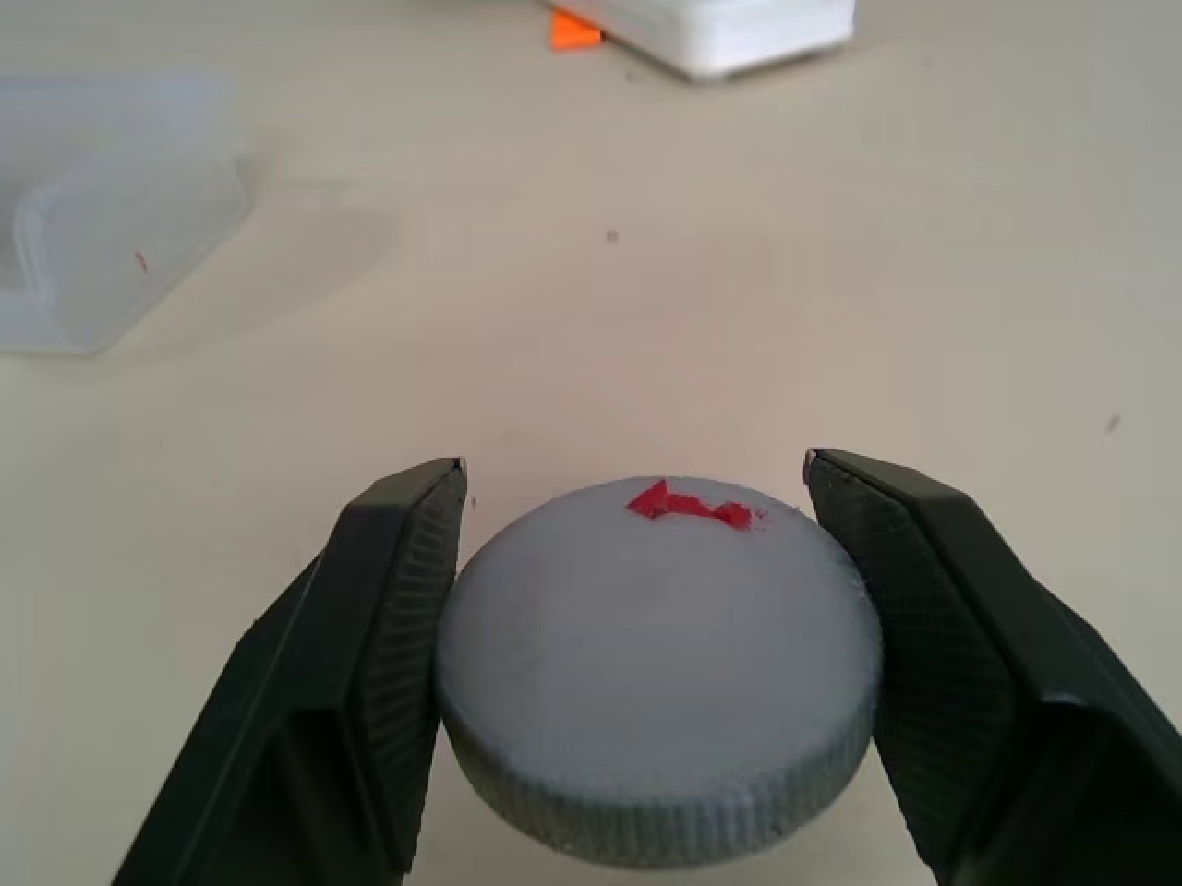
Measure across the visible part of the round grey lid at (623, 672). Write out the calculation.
Physical size: about 4.3 cm
Edges: (438, 672), (880, 672)
Apparent size = 880 - 438 = 442 px
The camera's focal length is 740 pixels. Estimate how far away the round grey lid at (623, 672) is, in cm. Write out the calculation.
Depth = focal length * physical size / apparent size = 740 * 4.3 / 442 = 7.2 cm
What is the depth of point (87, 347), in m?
0.226
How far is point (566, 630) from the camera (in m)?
0.074
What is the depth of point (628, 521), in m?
0.085
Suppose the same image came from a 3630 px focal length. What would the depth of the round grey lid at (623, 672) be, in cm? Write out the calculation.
Depth = focal length * physical size / apparent size = 3630 * 4.3 / 442 = 35.3 cm
